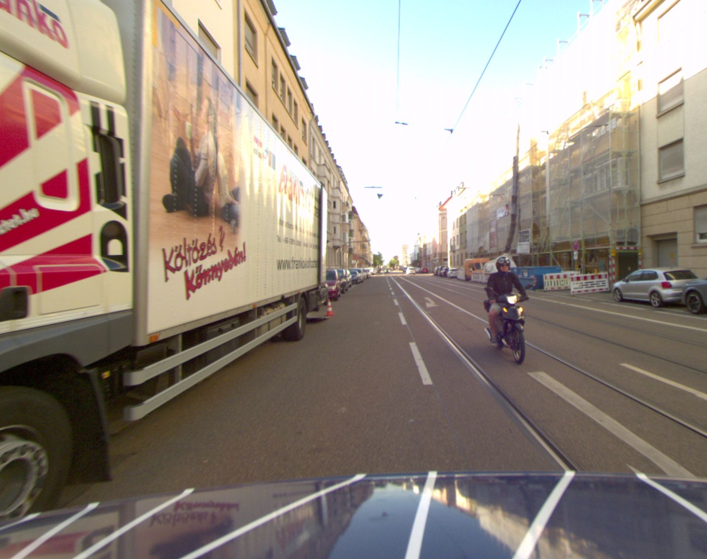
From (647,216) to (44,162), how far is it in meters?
23.0

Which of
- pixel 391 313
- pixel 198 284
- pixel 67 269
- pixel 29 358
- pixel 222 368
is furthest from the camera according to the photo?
pixel 391 313

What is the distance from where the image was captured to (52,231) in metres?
2.97

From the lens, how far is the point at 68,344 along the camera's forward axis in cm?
296

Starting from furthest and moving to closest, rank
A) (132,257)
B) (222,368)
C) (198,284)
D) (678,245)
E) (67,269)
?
(678,245) > (222,368) > (198,284) > (132,257) > (67,269)

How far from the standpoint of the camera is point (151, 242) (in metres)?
3.76

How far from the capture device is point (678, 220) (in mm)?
16059

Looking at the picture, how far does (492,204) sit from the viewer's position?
137 ft

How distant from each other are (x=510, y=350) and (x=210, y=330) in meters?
4.40

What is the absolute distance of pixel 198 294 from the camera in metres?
4.61

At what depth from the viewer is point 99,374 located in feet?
10.5

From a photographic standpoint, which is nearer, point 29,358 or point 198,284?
point 29,358

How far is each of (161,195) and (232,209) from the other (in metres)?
1.58

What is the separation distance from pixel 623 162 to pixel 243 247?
71.7 feet

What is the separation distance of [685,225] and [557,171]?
1066 cm

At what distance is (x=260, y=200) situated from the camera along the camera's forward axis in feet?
21.4

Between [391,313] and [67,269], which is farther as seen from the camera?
[391,313]

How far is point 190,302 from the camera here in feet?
14.4

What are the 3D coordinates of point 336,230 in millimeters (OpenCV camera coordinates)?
(-1593, -6321, 53449)

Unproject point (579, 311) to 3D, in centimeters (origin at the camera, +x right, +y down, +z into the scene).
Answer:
(814, 114, 1327)

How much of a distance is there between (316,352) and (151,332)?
17.2 ft

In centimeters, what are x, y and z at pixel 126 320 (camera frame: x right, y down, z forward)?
(-165, 31, 350)

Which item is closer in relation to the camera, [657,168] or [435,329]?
[435,329]
